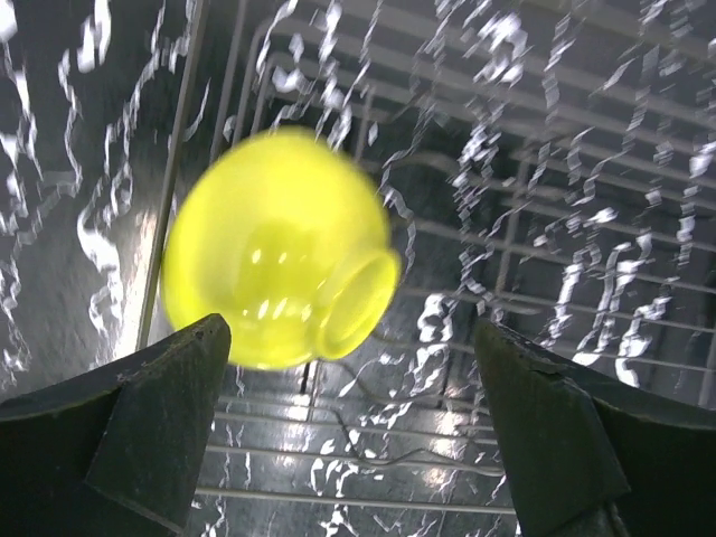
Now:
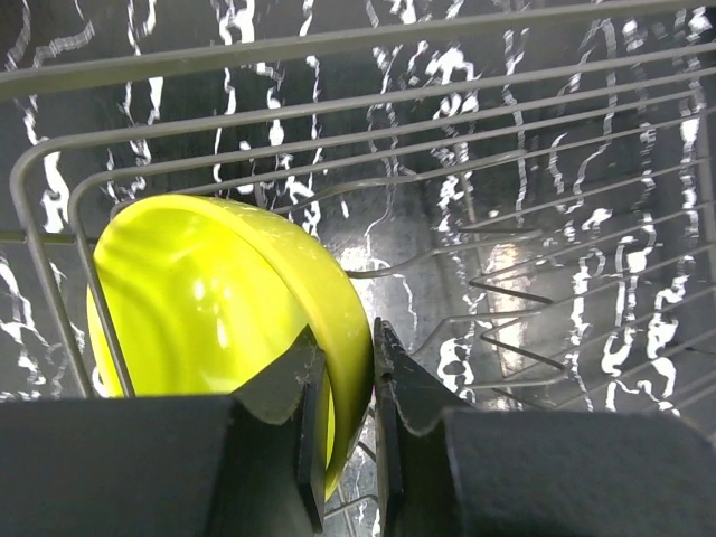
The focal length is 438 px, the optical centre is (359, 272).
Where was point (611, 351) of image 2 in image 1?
[582, 351]
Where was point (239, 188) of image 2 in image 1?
[278, 82]
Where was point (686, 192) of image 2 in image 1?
[682, 221]
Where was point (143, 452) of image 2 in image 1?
on the gripper
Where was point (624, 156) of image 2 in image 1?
[636, 169]
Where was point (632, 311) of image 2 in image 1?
[610, 318]
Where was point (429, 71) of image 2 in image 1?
[482, 32]
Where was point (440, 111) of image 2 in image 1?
[480, 74]
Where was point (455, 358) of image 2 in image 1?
[437, 312]
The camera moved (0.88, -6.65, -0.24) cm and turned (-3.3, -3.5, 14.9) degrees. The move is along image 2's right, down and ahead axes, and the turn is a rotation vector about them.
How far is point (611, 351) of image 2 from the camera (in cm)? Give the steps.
Same point in image 1: (582, 351)
Lens distortion: small
With the camera's turn undone = (582, 351) rotated by (3.3, 3.5, -14.9) degrees = (625, 263)
Disparity in y = 263 - 351 = -88 px
Pixels from centre = 263 - 272 = -9 px
Depth = (focal length * move down - pixels from centre * move ahead) / disparity = (438 * (-6.65) - (-9) * (-0.24)) / (-88) = (-2912.7 - 2.16) / (-88) = -2914.86 / (-88) = 33.1 cm
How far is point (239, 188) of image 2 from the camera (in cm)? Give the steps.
Same point in image 1: (278, 82)
Lens distortion: small
With the camera's turn undone = (278, 82) rotated by (3.3, 3.5, -14.9) degrees = (254, 79)
Disparity in y = 79 - 188 = -109 px
Pixels from centre = 79 - 272 = -193 px
Depth = (focal length * move down - pixels from centre * move ahead) / disparity = (438 * (-6.65) - (-193) * (-0.24)) / (-109) = (-2912.7 - 46.32) / (-109) = -2959.02 / (-109) = 27.1 cm
